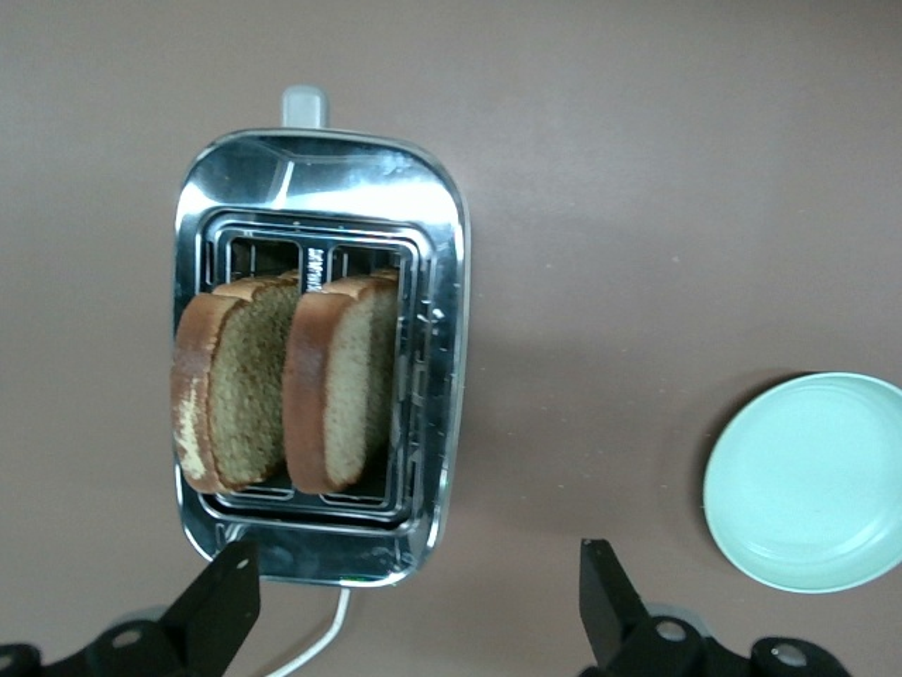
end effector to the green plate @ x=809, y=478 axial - 12.0in.
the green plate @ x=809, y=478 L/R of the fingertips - Right.
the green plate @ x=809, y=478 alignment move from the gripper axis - 12.6in to the right, 3.2in down.
